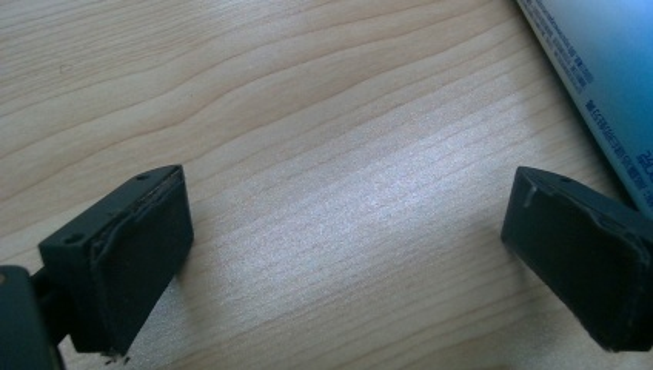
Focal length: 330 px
distance the toothpaste tube at x=609, y=85 and pixel x=276, y=247
1. 0.110 m
2. 0.172 m
Answer:
1. 0.110 m
Give the depth of pixel x=562, y=211 relative to the camera.
1. 0.069 m
2. 0.204 m
3. 0.119 m
4. 0.040 m
Answer:
1. 0.069 m
What's the range from the camera to pixel x=308, y=141?
1. 0.032 m
2. 0.112 m
3. 0.060 m
Answer:
2. 0.112 m
At what distance from the camera does the toothpaste tube at x=609, y=85 appear?
1. 0.098 m
2. 0.056 m
3. 0.032 m
Answer:
1. 0.098 m
Depth to pixel x=562, y=350, please.
1. 0.050 m
2. 0.089 m
Answer:
2. 0.089 m
